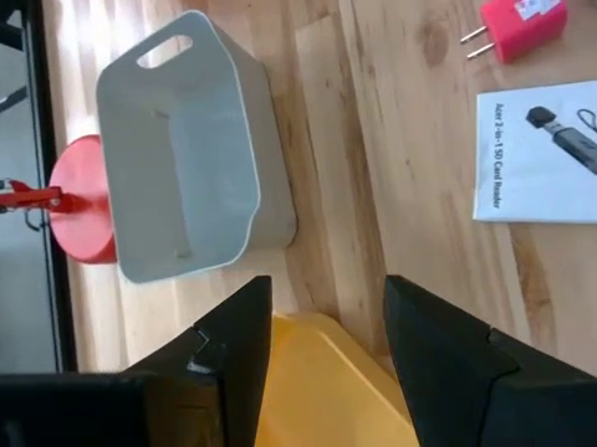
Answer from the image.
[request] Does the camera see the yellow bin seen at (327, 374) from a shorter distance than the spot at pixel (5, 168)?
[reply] yes
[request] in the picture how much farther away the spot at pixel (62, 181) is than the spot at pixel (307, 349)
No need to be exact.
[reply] 14 cm
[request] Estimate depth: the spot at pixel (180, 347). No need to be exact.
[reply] 7 cm
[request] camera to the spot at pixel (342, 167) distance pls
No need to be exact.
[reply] 33 cm
